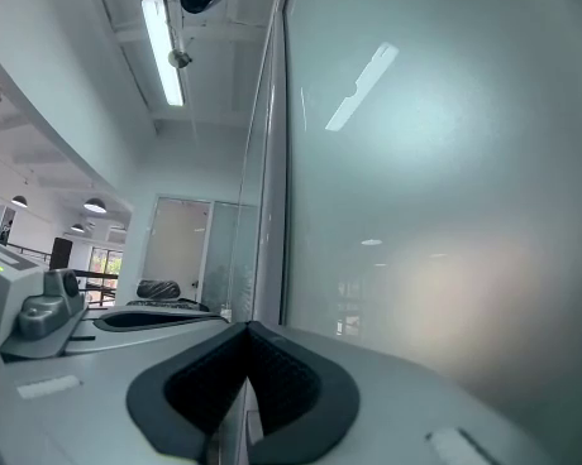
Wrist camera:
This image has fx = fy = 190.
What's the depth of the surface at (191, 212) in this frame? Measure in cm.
278.6cm
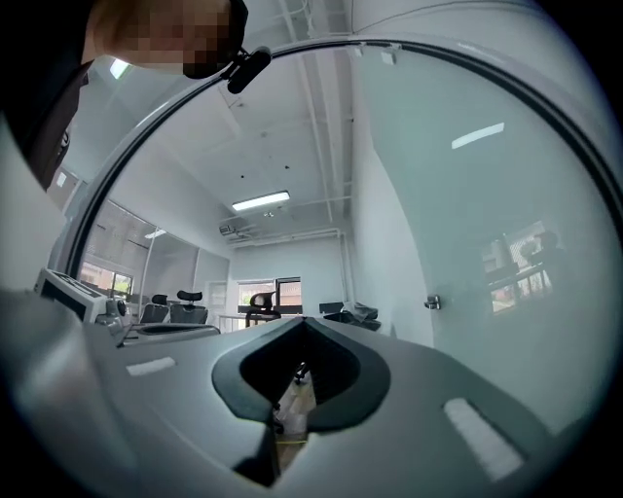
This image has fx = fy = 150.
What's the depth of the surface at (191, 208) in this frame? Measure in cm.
291.8cm
